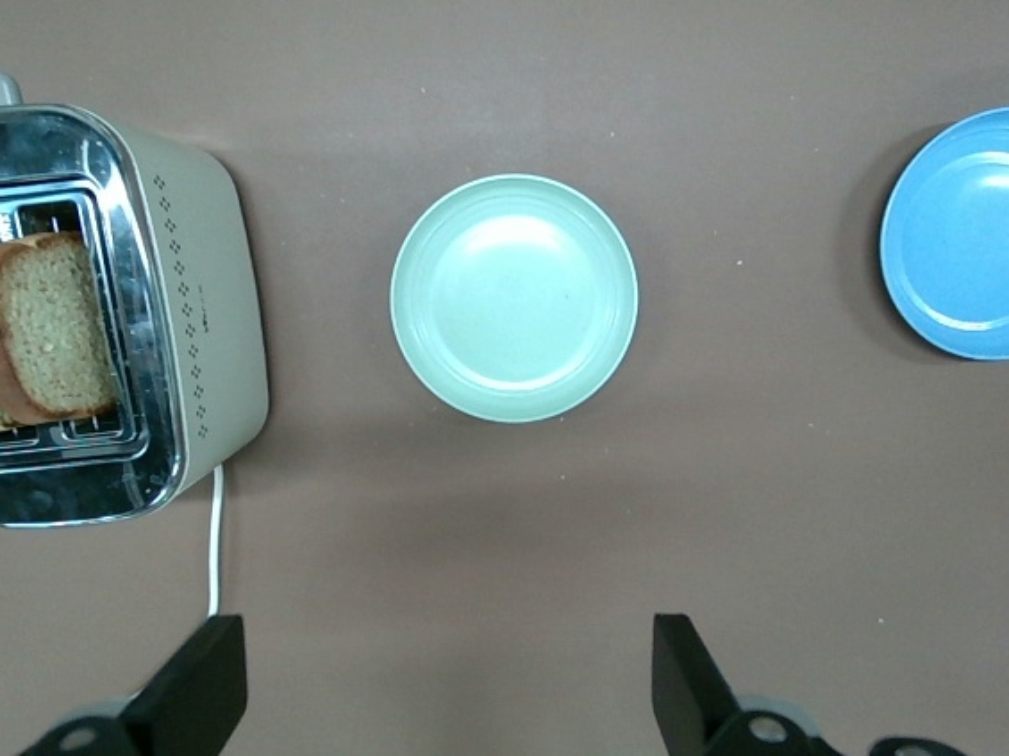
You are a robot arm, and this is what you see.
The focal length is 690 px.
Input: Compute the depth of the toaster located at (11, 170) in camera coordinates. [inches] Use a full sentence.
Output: From where the picture was taken, the toaster located at (11, 170) is about 15.2 inches away.
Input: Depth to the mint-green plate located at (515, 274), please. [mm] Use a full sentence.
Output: The mint-green plate located at (515, 274) appears at a camera distance of 570 millimeters.
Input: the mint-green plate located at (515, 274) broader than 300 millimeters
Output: No
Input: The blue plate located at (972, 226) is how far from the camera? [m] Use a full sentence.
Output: Seen from the camera, the blue plate located at (972, 226) lies at a depth of 0.557 meters.
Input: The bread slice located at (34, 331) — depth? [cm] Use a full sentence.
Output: The bread slice located at (34, 331) lies at roughly 37.3 centimeters from the camera.
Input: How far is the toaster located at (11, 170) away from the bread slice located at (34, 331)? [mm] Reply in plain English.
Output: Straight-line distance, the toaster located at (11, 170) to the bread slice located at (34, 331): 94 millimeters.
